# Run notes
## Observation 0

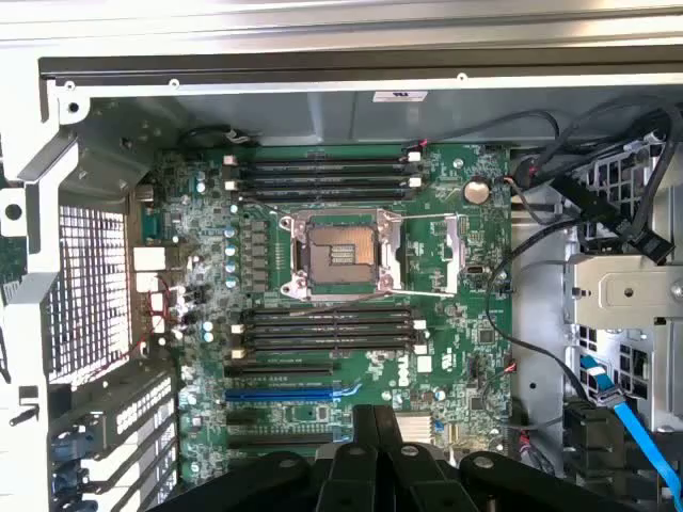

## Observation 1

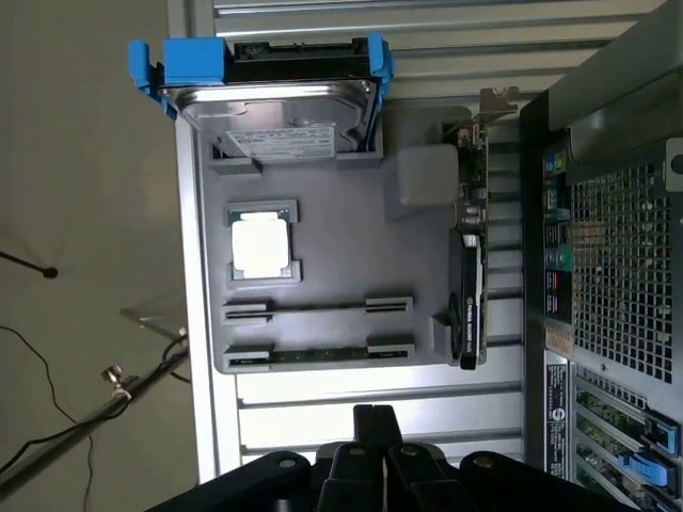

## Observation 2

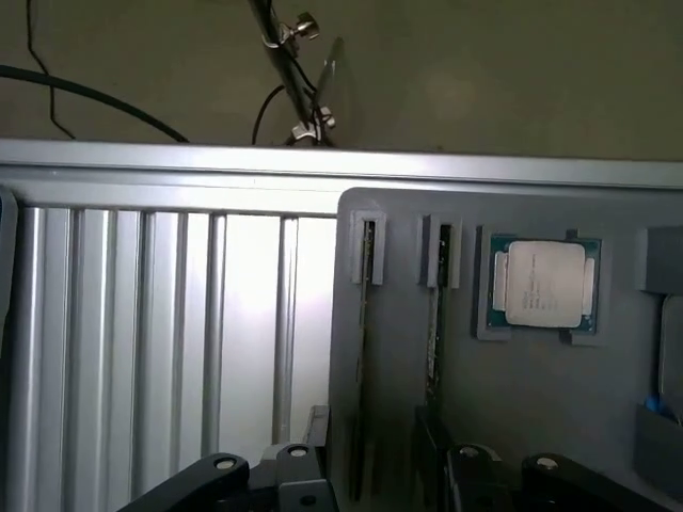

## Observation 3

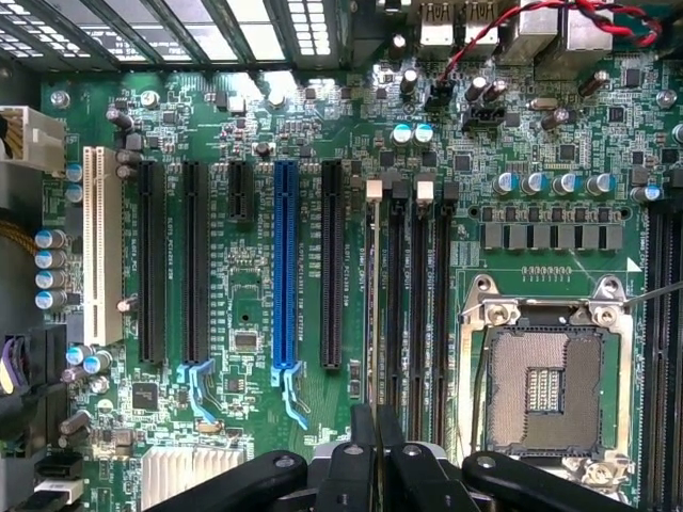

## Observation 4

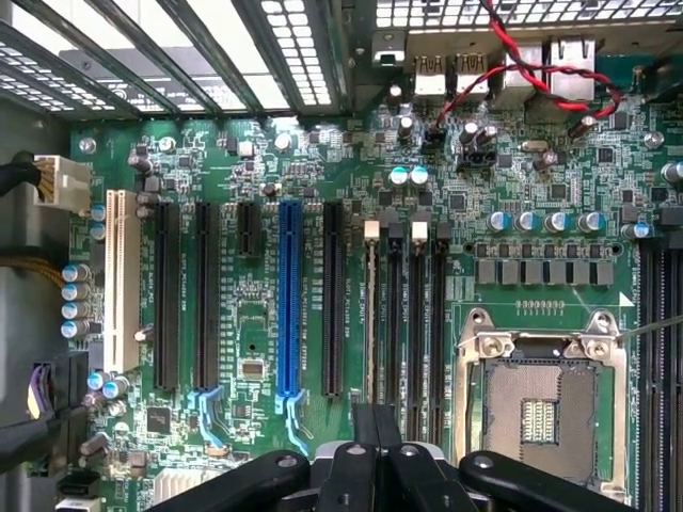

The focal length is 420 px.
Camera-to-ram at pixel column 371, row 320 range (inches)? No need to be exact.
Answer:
~8 inches
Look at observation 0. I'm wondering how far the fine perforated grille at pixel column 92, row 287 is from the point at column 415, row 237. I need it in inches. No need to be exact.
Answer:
~10 inches
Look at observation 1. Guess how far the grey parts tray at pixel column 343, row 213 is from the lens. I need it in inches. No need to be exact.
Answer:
~13 inches
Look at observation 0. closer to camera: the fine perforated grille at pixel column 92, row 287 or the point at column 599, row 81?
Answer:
the point at column 599, row 81
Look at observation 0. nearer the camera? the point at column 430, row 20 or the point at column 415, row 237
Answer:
the point at column 430, row 20
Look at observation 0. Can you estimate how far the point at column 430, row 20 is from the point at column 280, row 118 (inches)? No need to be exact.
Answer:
~4 inches
